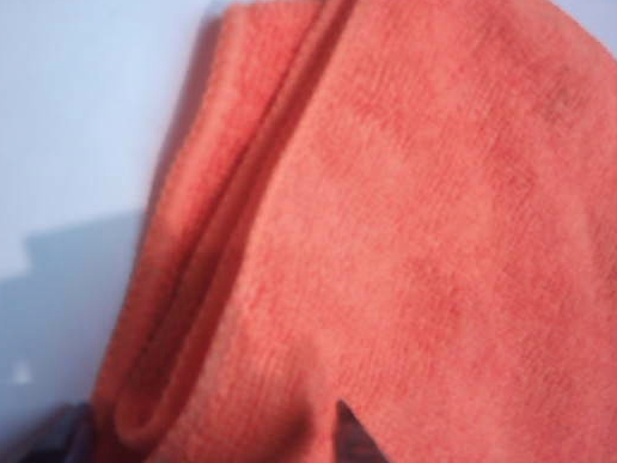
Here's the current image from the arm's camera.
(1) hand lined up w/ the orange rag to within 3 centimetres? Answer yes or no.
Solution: no
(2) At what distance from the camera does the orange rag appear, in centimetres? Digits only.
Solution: 12.8
